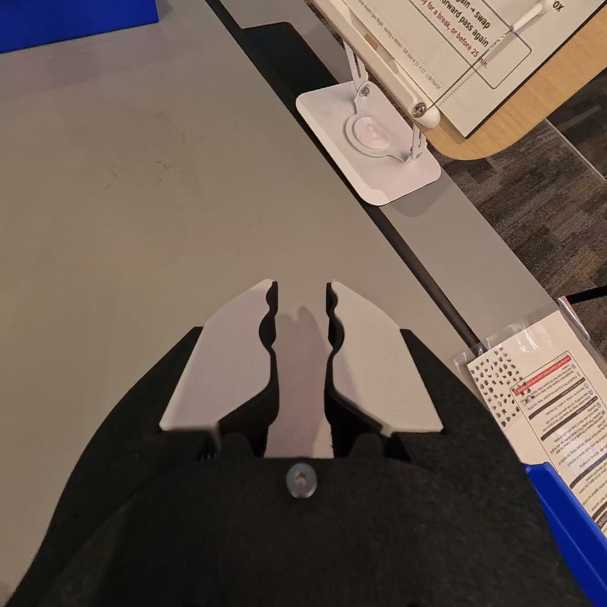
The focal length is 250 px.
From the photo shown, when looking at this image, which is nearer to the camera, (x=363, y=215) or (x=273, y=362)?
(x=273, y=362)

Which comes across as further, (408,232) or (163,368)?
(408,232)

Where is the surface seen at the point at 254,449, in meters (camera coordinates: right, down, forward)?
(-0.048, 0.144, 0.252)

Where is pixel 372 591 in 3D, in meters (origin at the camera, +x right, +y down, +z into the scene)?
(0.010, 0.042, 0.037)

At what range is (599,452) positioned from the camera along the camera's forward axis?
1.063 ft

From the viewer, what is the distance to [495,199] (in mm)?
1499

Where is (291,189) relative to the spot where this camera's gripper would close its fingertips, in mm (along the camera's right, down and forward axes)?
(-15, -148, 210)

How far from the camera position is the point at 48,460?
22.1cm

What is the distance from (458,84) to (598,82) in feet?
11.76

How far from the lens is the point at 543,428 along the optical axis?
12.57 inches

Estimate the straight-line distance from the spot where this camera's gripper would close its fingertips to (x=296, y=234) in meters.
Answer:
0.21

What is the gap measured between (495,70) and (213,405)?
0.31 metres

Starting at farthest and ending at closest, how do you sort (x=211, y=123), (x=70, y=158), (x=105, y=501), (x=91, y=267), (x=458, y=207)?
(x=458, y=207) > (x=211, y=123) > (x=70, y=158) > (x=91, y=267) > (x=105, y=501)

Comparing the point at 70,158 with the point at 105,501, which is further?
the point at 70,158

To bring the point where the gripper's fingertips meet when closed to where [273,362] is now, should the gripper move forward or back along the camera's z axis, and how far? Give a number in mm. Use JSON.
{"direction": "back", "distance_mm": 64}

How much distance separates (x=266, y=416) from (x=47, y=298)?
0.31 metres

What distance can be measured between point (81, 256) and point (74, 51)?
0.32m

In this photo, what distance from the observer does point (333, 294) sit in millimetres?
114

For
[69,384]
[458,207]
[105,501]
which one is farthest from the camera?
[458,207]

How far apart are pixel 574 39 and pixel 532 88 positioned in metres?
0.03

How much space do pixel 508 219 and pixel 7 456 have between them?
2.00 metres

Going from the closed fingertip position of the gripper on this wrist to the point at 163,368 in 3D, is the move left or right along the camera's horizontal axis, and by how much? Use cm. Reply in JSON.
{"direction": "left", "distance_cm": 4.1}

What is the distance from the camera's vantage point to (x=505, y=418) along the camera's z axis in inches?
12.19

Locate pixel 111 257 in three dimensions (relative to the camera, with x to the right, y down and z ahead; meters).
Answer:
(-0.211, -0.050, 0.281)

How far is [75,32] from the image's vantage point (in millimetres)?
350

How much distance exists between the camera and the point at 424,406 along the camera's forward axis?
0.07m

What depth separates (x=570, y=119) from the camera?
1.94 meters
